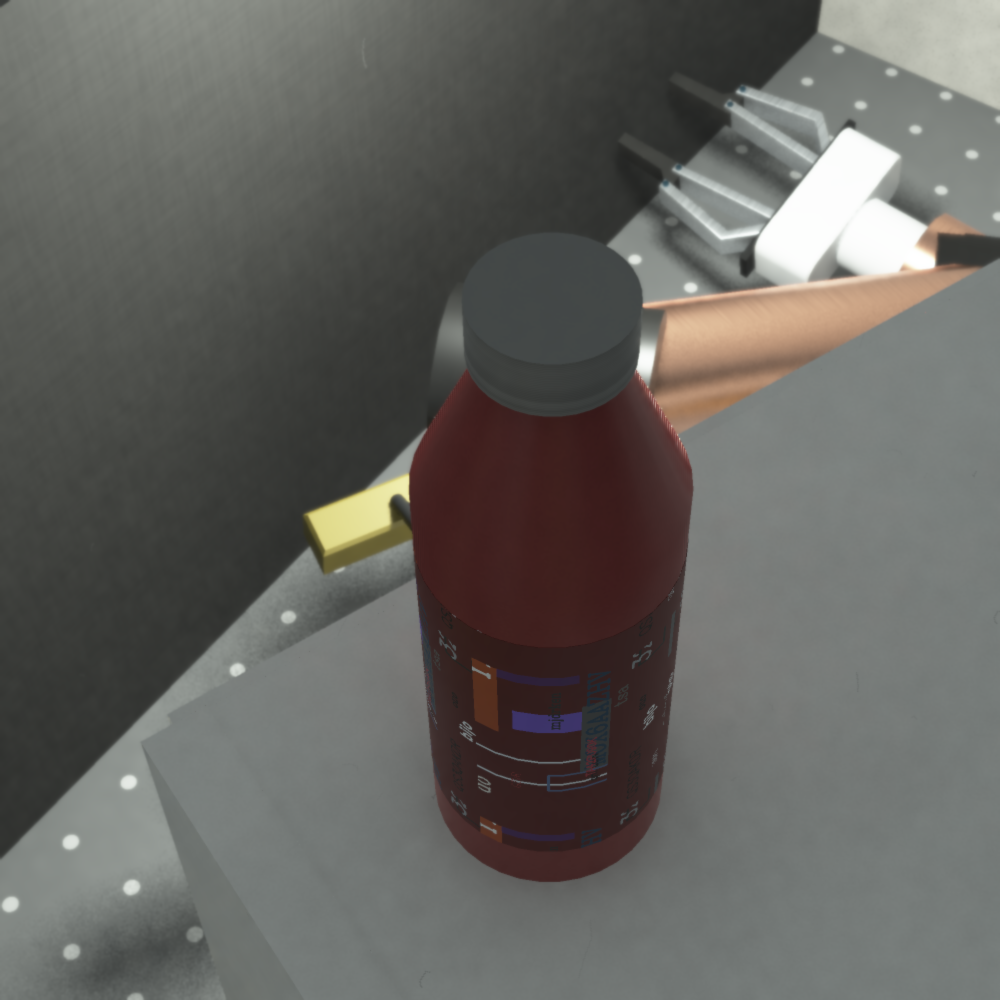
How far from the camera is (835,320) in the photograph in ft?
3.497

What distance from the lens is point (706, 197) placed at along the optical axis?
1287 millimetres

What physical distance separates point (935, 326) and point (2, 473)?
558 millimetres

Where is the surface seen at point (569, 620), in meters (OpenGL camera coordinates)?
(0.013, -0.022, -0.339)

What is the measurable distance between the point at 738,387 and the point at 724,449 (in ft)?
1.717

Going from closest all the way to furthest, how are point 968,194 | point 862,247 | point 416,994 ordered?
point 416,994 < point 862,247 < point 968,194

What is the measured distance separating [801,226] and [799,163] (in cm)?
6.7

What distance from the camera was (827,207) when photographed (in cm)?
124.1

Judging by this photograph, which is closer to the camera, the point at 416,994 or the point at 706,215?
the point at 416,994

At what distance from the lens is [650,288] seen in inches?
54.92

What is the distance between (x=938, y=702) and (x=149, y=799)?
77.3 centimetres

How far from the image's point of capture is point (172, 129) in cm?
91.9

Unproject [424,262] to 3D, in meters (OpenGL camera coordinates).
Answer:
(-0.048, 0.152, -1.198)

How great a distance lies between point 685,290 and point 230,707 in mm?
985

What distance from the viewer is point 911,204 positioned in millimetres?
1445

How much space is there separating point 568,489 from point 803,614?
16.0 centimetres

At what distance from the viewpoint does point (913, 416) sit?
50.4 centimetres

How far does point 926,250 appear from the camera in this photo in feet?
3.955

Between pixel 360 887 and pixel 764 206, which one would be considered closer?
pixel 360 887

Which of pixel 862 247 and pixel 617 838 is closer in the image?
pixel 617 838

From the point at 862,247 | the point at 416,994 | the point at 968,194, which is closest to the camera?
the point at 416,994

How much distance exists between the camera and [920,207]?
56.79 inches

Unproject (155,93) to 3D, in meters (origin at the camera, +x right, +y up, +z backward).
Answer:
(-0.164, 0.194, -0.895)
